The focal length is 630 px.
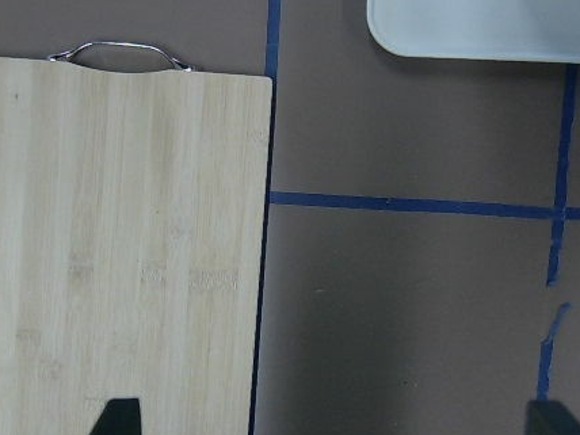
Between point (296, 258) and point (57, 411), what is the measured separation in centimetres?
23.3

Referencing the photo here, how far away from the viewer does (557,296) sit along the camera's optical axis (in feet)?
1.699

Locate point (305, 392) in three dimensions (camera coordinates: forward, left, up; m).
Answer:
(0.522, -0.013, -0.145)

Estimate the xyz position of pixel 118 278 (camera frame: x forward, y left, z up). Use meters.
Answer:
(0.505, 0.139, -0.049)

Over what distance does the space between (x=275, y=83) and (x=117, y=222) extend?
0.170 m

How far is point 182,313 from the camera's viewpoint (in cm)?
50.9

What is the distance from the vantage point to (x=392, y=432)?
52.7 centimetres

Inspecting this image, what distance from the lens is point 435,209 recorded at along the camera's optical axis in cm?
51.1

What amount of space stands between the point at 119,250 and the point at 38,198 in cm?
7.7

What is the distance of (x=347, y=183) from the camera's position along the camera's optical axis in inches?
20.04

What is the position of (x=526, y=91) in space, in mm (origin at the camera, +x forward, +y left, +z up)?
(507, -190, 101)

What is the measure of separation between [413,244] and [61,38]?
1.076 ft

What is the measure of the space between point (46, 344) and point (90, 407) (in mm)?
62

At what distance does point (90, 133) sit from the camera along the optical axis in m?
0.494

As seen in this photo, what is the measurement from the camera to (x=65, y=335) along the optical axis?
507mm

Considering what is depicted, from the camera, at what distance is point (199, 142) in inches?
19.61

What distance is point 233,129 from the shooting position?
49.8cm

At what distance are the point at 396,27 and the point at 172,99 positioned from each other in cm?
18.7
